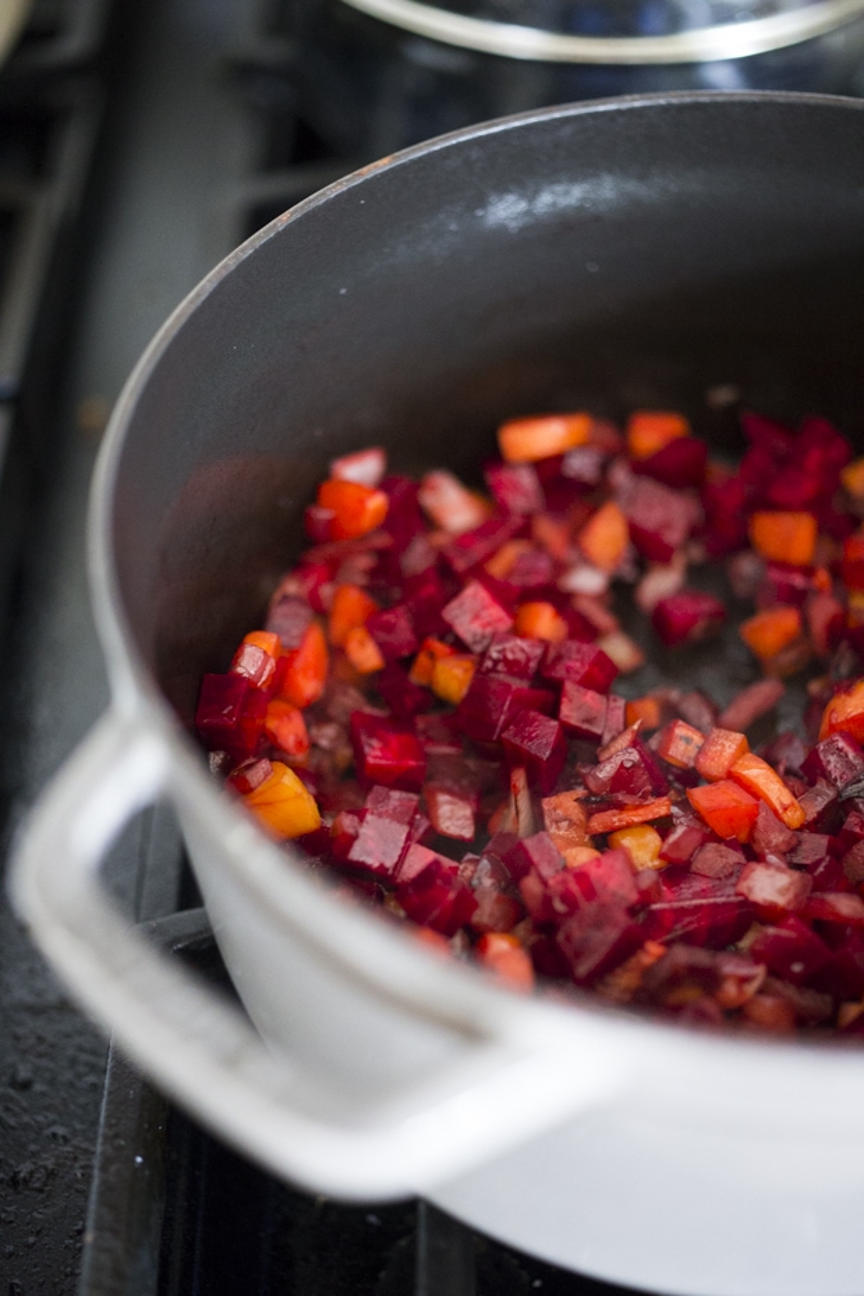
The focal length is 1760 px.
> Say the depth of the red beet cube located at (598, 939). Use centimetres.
37.4 cm.
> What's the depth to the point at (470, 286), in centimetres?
45.8 cm.
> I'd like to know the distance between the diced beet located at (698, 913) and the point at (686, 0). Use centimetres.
25.9 cm.
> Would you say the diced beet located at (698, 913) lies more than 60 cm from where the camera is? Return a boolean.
False
